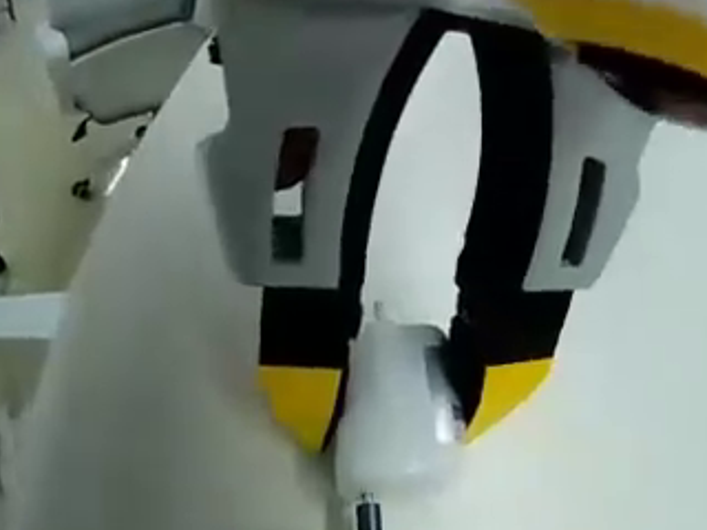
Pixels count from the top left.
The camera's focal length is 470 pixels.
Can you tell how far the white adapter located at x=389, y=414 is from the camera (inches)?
4.7
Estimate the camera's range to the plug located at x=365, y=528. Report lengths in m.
0.114
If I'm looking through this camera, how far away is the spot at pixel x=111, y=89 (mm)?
952
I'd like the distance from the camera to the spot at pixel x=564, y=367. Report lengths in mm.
176
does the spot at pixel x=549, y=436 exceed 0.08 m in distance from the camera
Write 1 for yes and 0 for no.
1
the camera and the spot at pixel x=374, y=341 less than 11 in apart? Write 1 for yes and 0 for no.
1
